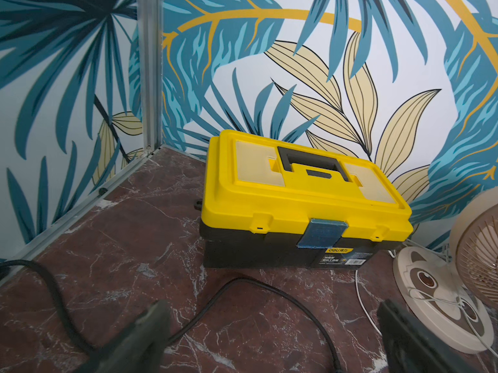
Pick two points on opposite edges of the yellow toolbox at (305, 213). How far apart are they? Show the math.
Real size ≈ 20.3 cm
Edges: (305, 266), (306, 147)
Apparent size = sqrt((306 - 305)^2 + (266 - 147)^2) = 119 px
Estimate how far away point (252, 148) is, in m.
0.34
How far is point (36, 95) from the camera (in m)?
0.29
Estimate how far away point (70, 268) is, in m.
0.30
